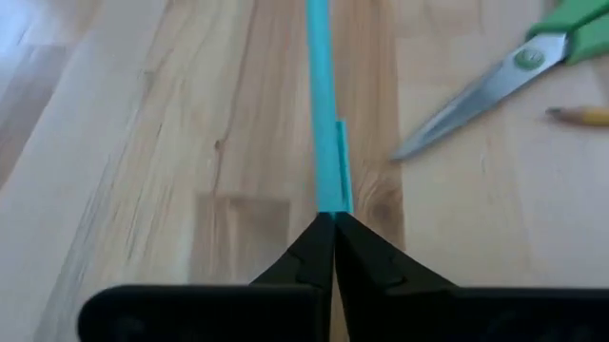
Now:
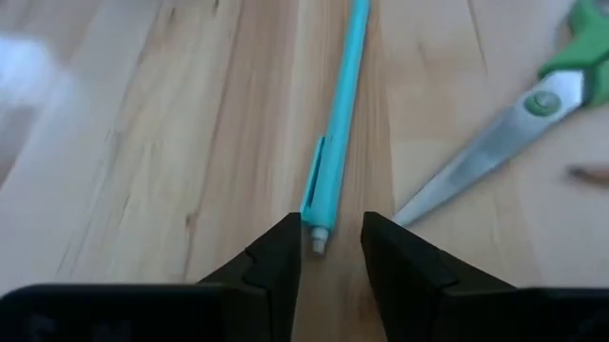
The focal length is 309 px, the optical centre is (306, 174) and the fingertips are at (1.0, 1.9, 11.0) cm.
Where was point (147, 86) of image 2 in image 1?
[175, 32]
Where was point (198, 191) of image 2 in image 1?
[226, 120]
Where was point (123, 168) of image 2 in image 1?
[155, 101]
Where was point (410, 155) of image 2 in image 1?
[415, 98]
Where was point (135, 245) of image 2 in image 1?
[169, 165]
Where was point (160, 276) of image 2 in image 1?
[190, 199]
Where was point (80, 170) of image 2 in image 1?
[113, 103]
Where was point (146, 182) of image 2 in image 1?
[177, 112]
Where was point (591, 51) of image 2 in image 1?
[573, 15]
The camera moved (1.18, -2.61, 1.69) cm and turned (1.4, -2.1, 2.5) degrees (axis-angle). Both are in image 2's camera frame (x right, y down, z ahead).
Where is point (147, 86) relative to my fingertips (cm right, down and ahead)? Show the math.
In image 1: (175, 32)
Lens distortion: small
Corrected for the turn = (175, 32) rotated by (-1.4, 2.1, -2.5) degrees = (184, 49)
Shift in x = 184 - 147 = 37 px
Pixels from centre = 184 - 306 = -122 px
Depth = (focal length × move right - pixels from centre × move ahead) / shift = (309 × 1.18 - (-122) × 1.69) / 37 = (364.62 - (-206.18)) / 37 = 570.8 / 37 = 15.4 cm
Right of the camera = (x - centre x) × depth / focal length = (147 - 306) × 15.4 / 309 = -7.9 cm
Down from the camera = (y - centre y) × depth / focal length = (86 - 174) × 15.4 / 309 = -4.4 cm
From the fingertips = (right, down, depth) - fingertips = (-7.9, -4.4, 15.4) - (1.0, 1.9, 11.0) = (-8.9, -6.3, 4.4) cm
Would closing now pinch that exact spot? no
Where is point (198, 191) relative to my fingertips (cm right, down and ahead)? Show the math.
In image 1: (226, 120)
Lens distortion: small
Corrected for the turn = (226, 120) rotated by (-1.4, 2.1, -2.5) degrees = (236, 131)
Shift in y = 131 - 191 = -60 px
Pixels from centre = 131 - 174 = -43 px
Depth = (focal length × move down - pixels from centre × move ahead) / shift = (309 × (-2.61) - (-43) × 1.69) / (-60) = (-806.49 - (-72.67)) / (-60) = -733.82 / (-60) = 12.2 cm
Right of the camera = (x - centre x) × depth / focal length = (198 - 306) × 12.2 / 309 = -4.3 cm
Down from the camera = (y - centre y) × depth / focal length = (191 - 174) × 12.2 / 309 = 0.7 cm
From the fingertips = (right, down, depth) - fingertips = (-4.3, 0.7, 12.2) - (1.0, 1.9, 11.0) = (-5.3, -1.2, 1.2) cm
Would closing now pinch that exact spot? no
